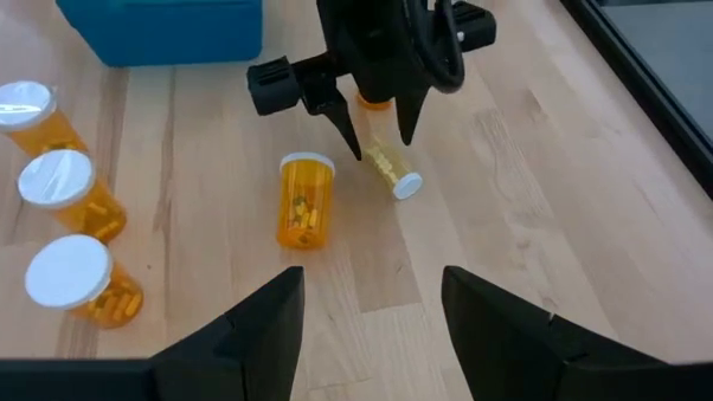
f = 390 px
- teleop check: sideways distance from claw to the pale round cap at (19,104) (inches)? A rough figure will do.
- 10 inches left
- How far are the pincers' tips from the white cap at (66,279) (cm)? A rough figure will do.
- 20 centimetres
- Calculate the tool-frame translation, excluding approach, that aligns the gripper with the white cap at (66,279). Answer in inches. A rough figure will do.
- 6 inches left; 2 inches down
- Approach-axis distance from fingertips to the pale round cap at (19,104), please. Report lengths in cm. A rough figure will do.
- 19 centimetres
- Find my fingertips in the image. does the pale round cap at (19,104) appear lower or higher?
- higher
